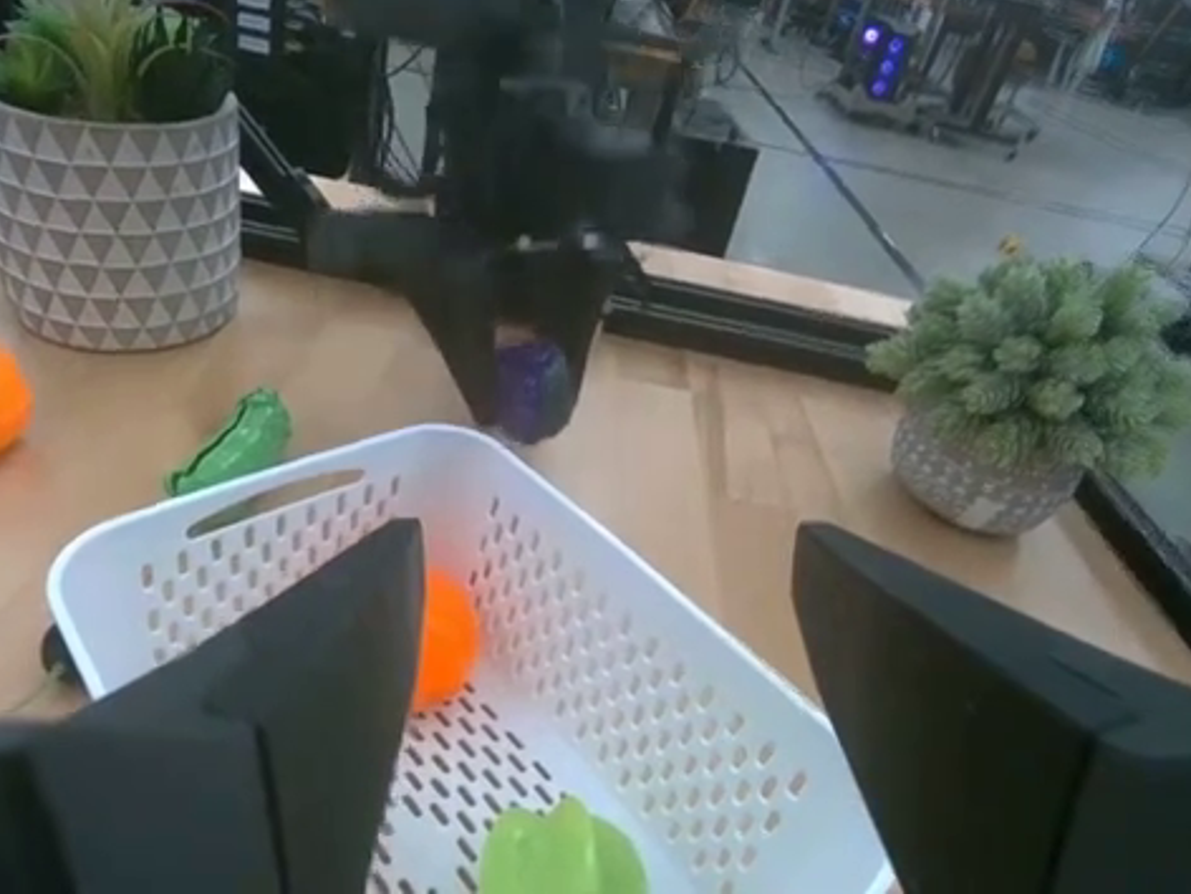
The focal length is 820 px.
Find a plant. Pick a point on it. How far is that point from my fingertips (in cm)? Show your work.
Where the fingertips would meet: at (596, 572), depth ≈ 10.9 cm
Plant: at (1038, 367), depth ≈ 39.3 cm
Forward = object depth − fingertip depth = 39.3 − 10.9 = 28.4 cm
Right of the fingertips ≈ 24.3 cm
Down from the fingertips ≈ -5.0 cm
Total distance = √(forward² + right² + down²) = √(28.4² + 24.3² + (-5.0)²) = 37.7 cm
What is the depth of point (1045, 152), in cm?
407.5
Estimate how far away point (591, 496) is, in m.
0.42
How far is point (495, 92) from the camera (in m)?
0.31
